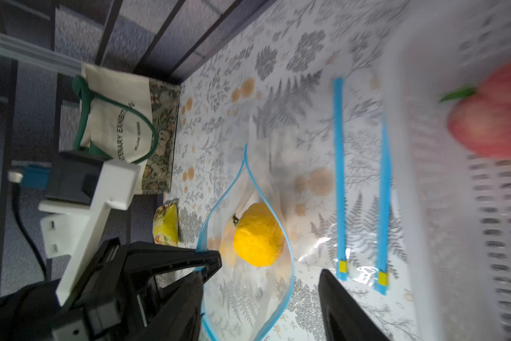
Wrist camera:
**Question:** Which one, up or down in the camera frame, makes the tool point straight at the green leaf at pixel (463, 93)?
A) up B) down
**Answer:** A) up

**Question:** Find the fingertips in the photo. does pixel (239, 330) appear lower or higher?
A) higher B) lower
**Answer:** B) lower

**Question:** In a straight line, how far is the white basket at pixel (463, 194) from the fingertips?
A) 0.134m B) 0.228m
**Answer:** B) 0.228m

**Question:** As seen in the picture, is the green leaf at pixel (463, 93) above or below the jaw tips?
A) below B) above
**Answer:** B) above

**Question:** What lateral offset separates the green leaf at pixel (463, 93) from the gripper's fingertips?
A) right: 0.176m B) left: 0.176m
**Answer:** A) right: 0.176m

